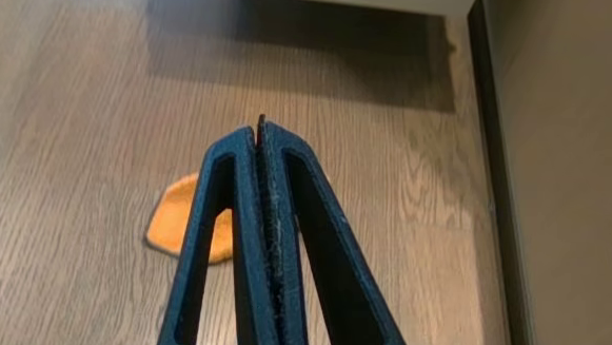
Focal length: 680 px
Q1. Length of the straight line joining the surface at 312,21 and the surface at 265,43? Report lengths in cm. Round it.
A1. 9 cm or so.

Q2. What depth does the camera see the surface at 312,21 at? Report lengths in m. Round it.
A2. Looks like 1.04 m.

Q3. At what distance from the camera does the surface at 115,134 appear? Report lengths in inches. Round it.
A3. Looks like 34 in.

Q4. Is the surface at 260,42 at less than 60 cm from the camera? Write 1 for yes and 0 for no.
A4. 0

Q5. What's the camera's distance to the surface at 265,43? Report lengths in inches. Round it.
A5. The surface at 265,43 sits about 39 in away.

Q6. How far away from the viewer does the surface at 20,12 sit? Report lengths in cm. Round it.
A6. About 95 cm from the camera.

